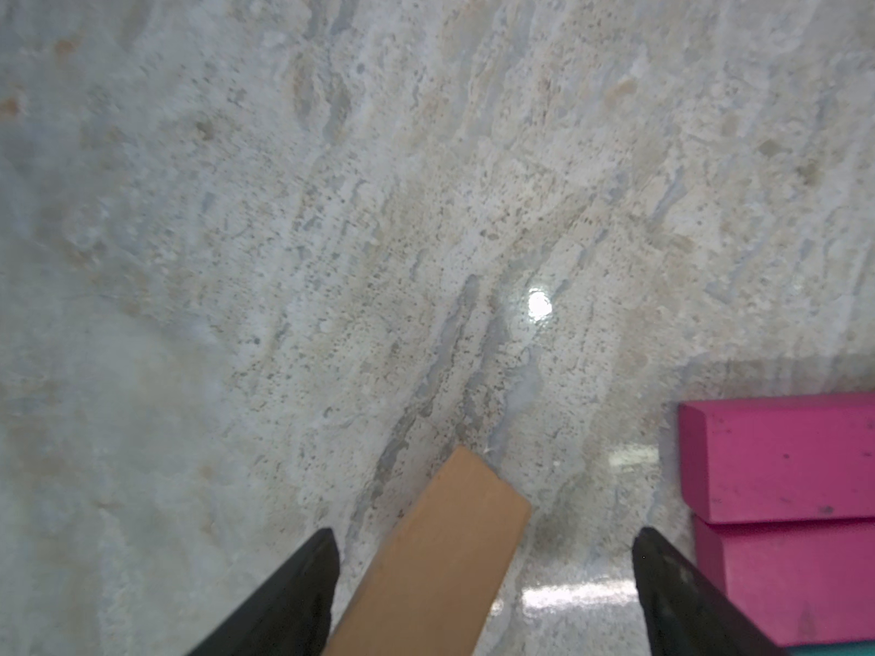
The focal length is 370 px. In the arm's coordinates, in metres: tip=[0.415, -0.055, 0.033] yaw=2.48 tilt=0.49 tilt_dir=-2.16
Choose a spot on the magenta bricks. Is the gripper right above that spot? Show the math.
Magenta bricks: at (811, 454)
Spot straight below the gripper: (491, 509)
Gap right in the image: about 0.084 m
Gap up in the image: about 0.020 m
Image right, in the arm's axes = (cos(yaw), sin(yaw)) = (cos(2.48), sin(2.48)) = (-0.789, 0.614)
Image up, in the arm's axes = (-sin(yaw), cos(yaw)) = (-0.614, -0.789)
Move = gap right * image right + gap up * image up = 0.084 * (-0.789, 0.614) + 0.020 * (-0.614, -0.789) = (-0.079, 0.036) m
Target = tip + move = (0.415, -0.055) + (-0.079, 0.036) = (0.336, -0.019) m
Distance to move = sqrt((-0.079)^2 + 0.036^2) = 0.087 m
Lined up (within 0.02 m)? 0.087 >= 0.02, so no
